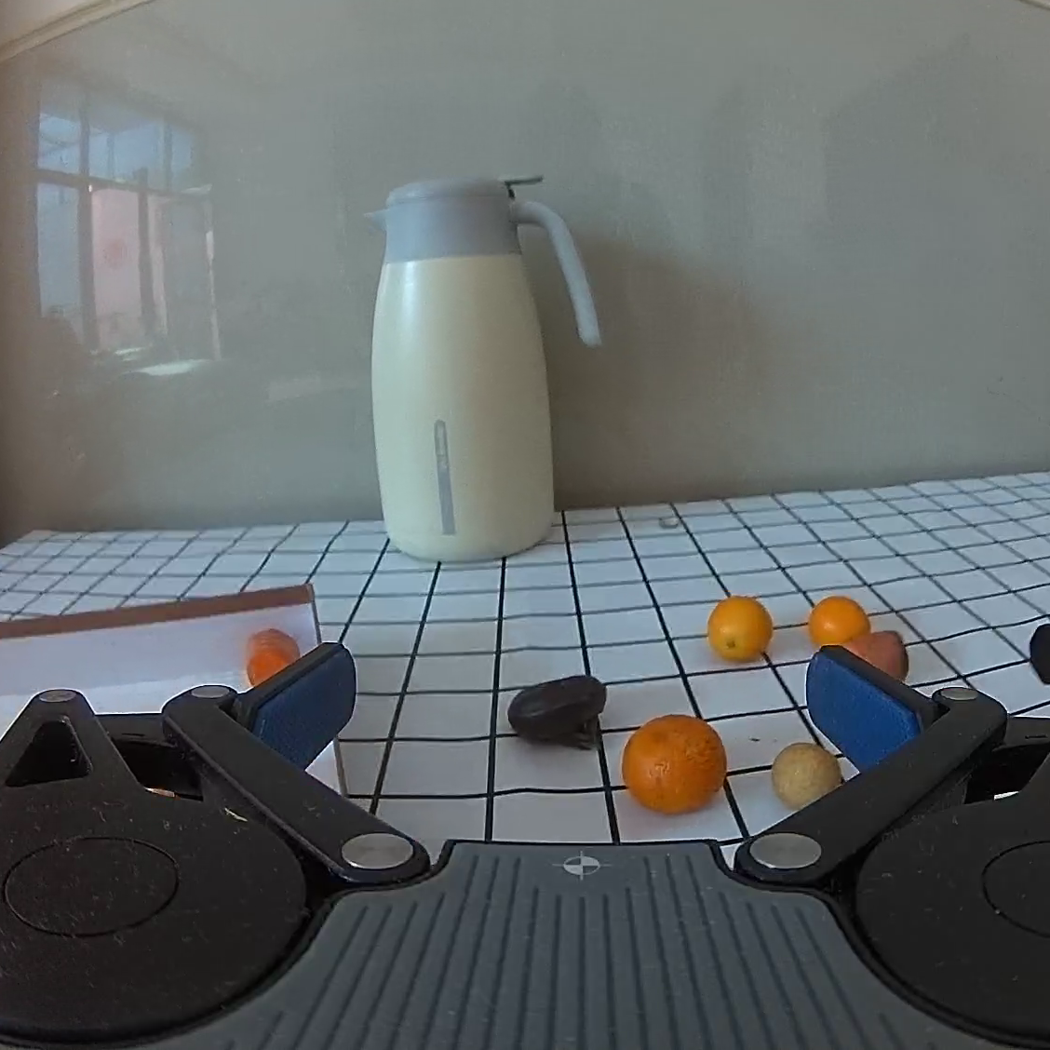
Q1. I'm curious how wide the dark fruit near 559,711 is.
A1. About 3.8cm.

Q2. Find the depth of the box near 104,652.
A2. Looks like 30.6cm.

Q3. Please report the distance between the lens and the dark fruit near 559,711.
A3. The depth is 28.1cm.

